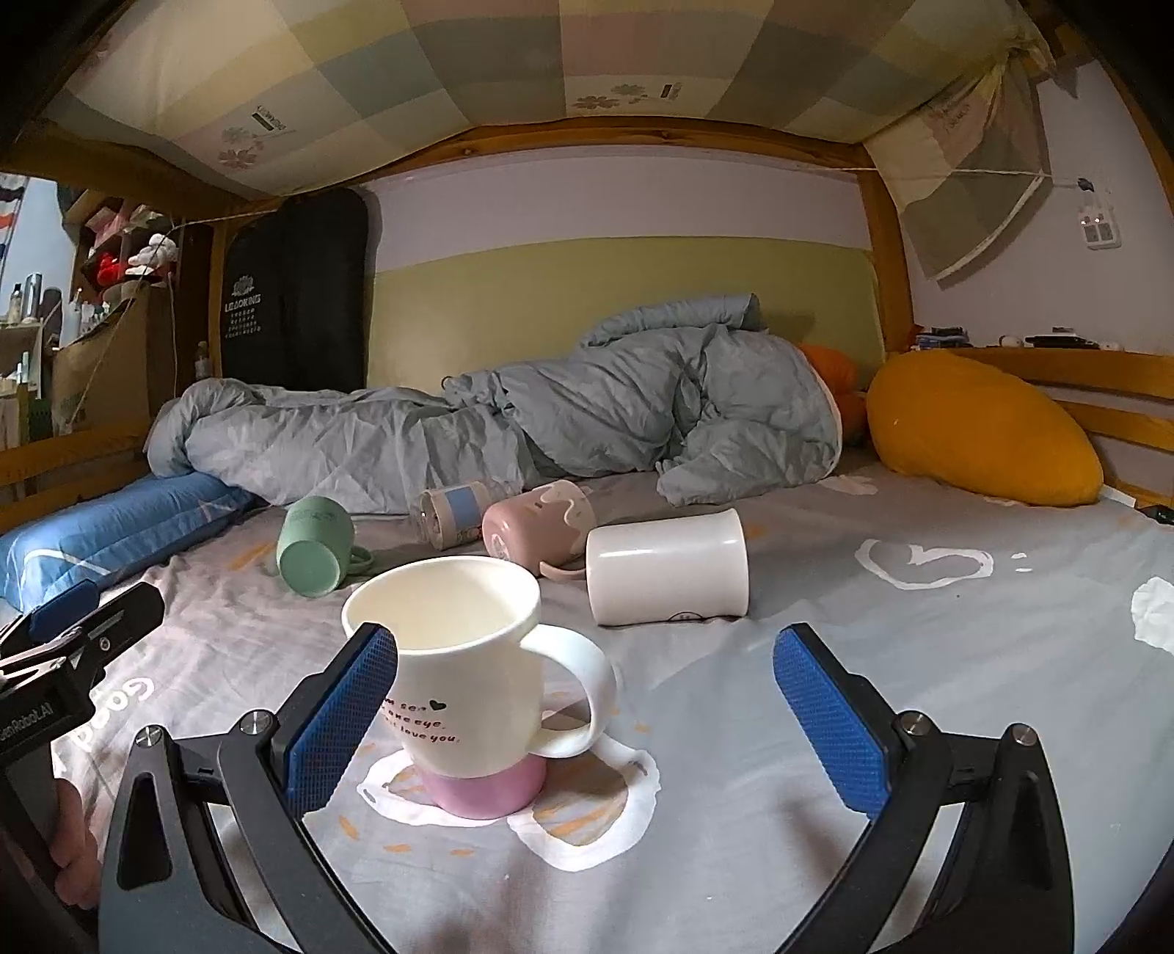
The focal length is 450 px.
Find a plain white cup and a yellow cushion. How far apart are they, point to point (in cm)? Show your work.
Plain white cup: at (682, 568), depth ~ 29.8 cm
Yellow cushion: at (952, 419), depth ~ 52.8 cm
Difference in the image plane ~ 53.6 cm
Depth difference = 52.8 - 29.8 = 23.0 cm
Straight-line distance = sqrt(difference in the image plane**2 + depth difference**2) = sqrt(53.6**2 + 23.0**2) = 58.3 cm
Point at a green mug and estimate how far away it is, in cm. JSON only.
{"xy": [315, 544], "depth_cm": 39.4}
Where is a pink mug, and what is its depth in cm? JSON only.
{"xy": [540, 528], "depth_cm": 41.8}
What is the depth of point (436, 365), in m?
1.078
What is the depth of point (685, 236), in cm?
101.1
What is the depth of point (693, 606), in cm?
30.1
